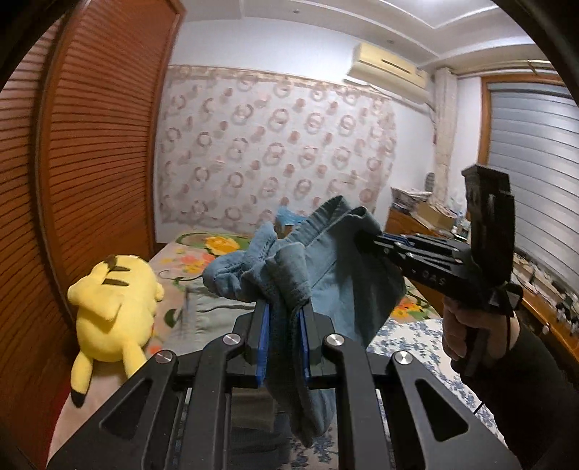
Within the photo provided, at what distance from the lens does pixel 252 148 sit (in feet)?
6.000

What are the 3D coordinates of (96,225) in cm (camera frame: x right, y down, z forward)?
(-64.1, -6.0, 56.3)

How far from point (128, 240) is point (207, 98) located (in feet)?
4.911

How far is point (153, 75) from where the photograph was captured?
684 mm

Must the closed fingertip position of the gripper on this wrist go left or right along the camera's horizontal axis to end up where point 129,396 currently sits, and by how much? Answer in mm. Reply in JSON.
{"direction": "left", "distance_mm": 47}

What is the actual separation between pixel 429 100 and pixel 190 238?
2556 millimetres

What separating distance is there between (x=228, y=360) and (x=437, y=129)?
2.525 metres

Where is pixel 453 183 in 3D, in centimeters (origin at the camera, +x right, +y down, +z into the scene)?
(164.4, -58.1, 166.1)

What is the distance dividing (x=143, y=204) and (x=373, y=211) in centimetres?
199.5

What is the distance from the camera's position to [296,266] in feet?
0.370

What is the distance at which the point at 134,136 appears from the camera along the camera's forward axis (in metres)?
0.705

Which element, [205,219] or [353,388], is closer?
[353,388]

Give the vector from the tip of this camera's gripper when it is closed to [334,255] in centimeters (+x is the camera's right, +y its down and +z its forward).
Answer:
(3.8, -2.6, 3.3)

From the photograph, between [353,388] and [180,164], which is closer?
[353,388]

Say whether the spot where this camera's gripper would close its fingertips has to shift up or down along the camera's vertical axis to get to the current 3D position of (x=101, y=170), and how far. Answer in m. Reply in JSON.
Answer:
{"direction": "up", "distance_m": 0.283}

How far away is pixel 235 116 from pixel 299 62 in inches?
31.56

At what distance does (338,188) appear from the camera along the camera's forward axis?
6.669 ft

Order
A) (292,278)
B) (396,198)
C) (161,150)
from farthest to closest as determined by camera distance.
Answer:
(396,198)
(161,150)
(292,278)

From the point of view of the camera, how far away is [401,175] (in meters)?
2.028

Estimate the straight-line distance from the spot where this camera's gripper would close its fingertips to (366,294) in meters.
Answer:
0.073

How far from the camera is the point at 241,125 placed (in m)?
1.739

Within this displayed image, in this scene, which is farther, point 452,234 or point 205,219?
point 205,219

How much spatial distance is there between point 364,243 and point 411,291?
1.189 meters

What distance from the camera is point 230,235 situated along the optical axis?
1.352m

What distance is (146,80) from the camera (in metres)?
0.642

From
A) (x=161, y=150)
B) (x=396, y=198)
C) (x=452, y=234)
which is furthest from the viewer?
(x=396, y=198)

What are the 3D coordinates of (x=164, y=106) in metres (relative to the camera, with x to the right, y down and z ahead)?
(-1.109, -1.266, 1.567)
